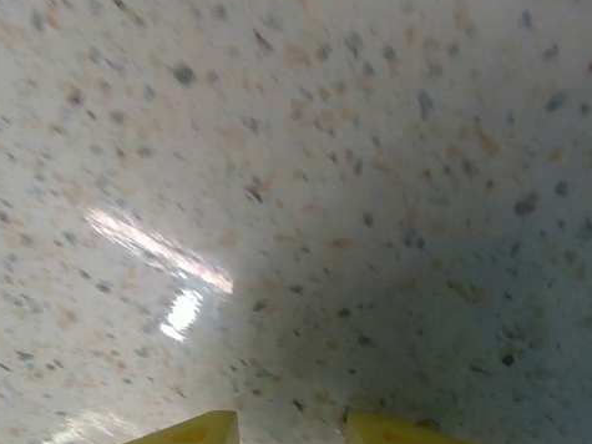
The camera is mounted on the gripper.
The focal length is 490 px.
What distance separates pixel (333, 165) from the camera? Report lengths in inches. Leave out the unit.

3

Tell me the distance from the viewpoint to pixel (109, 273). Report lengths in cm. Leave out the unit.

10

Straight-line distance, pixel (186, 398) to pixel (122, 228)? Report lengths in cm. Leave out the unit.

4

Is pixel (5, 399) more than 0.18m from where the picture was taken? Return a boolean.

False

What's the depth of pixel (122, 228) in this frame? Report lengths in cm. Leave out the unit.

10

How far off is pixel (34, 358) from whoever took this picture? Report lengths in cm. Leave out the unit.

11

